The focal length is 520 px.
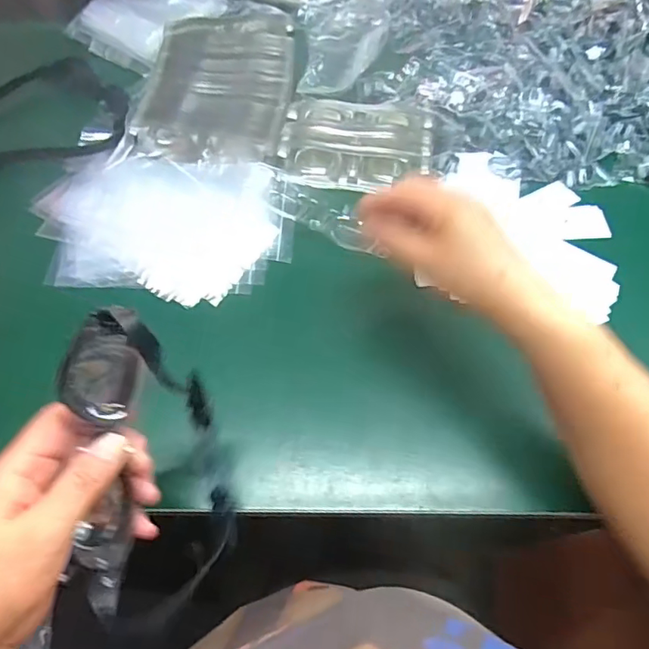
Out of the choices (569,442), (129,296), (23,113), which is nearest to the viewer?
(569,442)

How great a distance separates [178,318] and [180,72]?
303 mm

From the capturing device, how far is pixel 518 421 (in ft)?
1.53

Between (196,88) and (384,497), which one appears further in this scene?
(196,88)

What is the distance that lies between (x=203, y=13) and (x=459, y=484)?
2.203ft

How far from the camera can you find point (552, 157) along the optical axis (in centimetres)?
55.6

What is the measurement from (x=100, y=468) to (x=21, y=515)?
0.04m

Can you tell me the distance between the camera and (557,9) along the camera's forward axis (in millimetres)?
665

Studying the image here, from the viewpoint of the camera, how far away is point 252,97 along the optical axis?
56.0 cm

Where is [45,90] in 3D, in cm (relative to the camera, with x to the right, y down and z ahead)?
(-34.2, -28.7, 63.6)

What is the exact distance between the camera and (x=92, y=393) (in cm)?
28.2

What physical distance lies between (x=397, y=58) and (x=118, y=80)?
34.4 cm

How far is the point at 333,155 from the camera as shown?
1.754 feet

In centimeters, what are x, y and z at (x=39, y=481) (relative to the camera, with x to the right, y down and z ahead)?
(-15.5, 8.6, 28.3)

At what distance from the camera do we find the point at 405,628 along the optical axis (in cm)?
25.3

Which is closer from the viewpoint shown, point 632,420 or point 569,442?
point 632,420

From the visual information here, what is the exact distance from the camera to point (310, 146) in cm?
54.1

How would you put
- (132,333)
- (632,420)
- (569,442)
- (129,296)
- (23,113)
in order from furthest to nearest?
(23,113)
(129,296)
(569,442)
(632,420)
(132,333)

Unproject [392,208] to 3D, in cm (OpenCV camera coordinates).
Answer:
(4.9, -8.4, 37.4)

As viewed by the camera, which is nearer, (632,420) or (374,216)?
(632,420)

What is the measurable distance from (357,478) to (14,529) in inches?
9.15

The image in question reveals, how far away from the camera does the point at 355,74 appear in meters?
0.61

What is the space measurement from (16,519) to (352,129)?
1.545 feet
